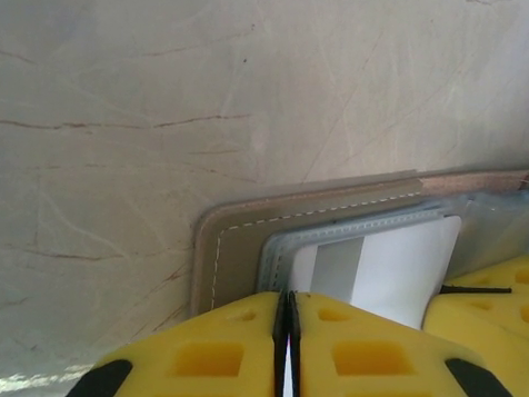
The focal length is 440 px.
(1) what's the side-to-side gap from the fingers to the white card seen at (396, 265)
In m, please.
Solution: 0.028 metres to the right or so.
(2) How far ahead of the fingertips, along the gripper's axis, is the white card seen at (396, 265)? In m, please.
Solution: About 0.018 metres, forward only.
